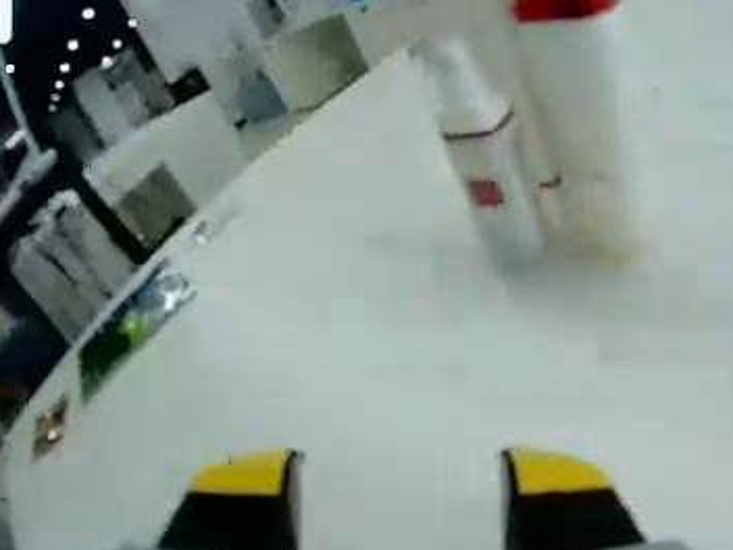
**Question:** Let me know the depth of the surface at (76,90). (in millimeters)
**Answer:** 4078 millimeters

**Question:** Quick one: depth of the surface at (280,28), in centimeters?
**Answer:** 334.6 centimeters

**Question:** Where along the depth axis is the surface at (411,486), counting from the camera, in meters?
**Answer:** 0.157 meters

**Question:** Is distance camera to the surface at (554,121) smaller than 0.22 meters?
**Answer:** yes

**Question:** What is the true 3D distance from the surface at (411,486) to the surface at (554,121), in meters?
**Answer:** 0.156 meters

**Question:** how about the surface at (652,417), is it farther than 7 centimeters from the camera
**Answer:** yes

